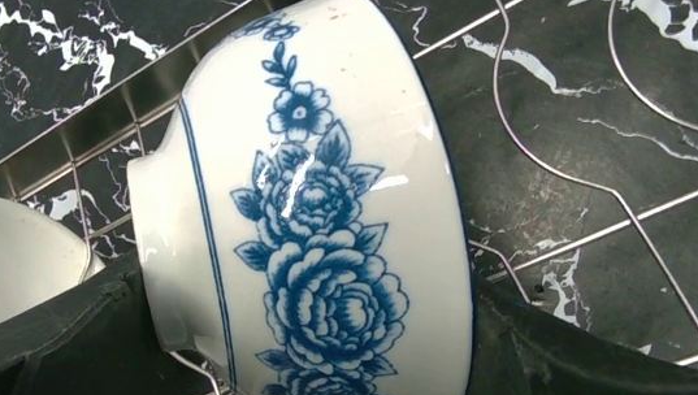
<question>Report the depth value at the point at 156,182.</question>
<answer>114 mm</answer>
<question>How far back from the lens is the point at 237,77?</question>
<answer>109 mm</answer>
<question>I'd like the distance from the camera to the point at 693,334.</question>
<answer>203 mm</answer>
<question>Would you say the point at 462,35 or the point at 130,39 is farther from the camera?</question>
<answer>The point at 130,39</answer>
